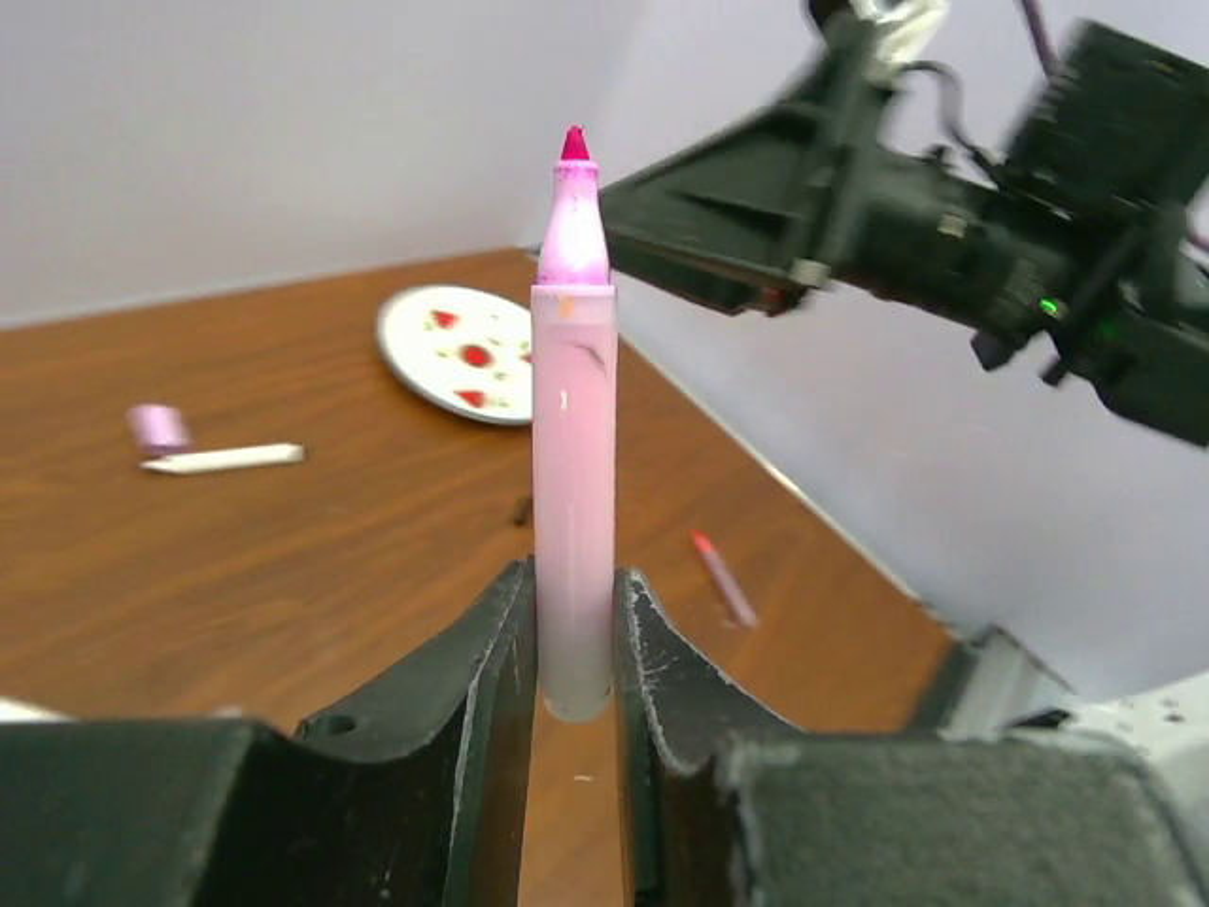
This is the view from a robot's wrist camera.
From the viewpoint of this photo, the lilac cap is 54 cm away.
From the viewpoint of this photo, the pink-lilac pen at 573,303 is 12 cm away.
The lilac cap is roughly 3 cm across.
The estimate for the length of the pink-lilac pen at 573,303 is 10 cm.
